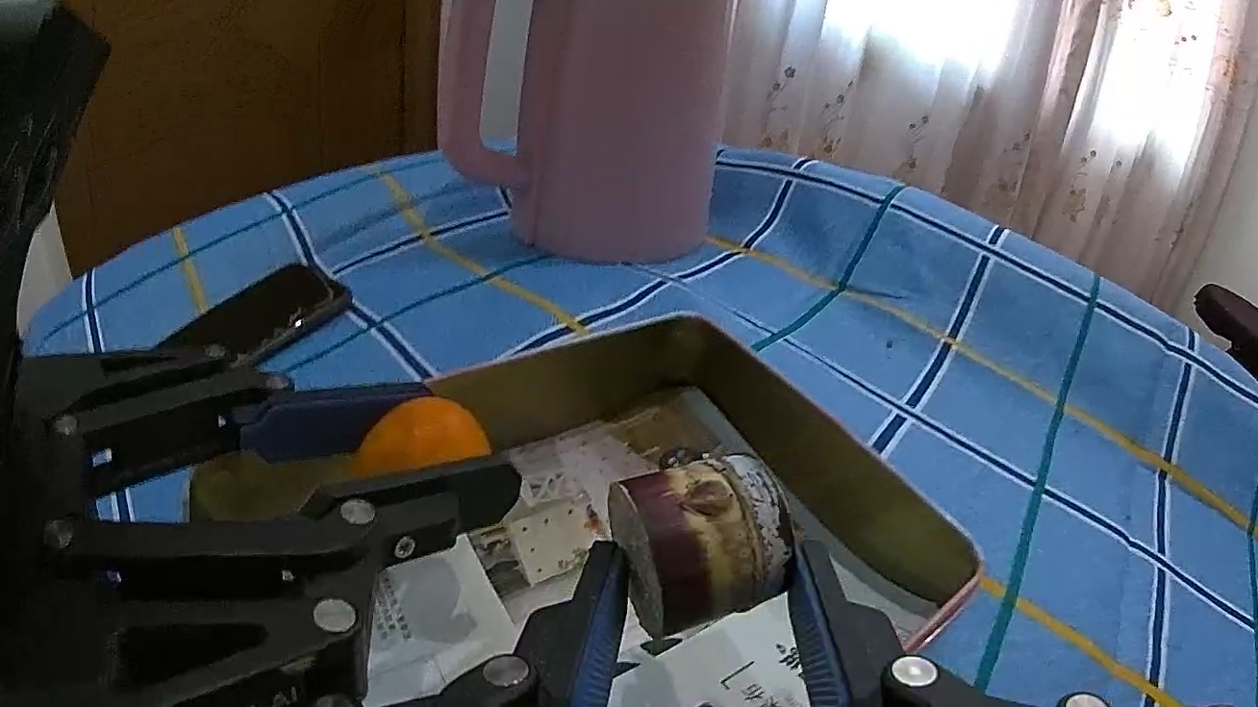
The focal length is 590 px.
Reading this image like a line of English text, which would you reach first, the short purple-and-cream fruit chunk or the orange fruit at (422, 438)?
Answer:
the orange fruit
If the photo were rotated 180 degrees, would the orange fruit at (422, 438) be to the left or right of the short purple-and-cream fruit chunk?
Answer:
right
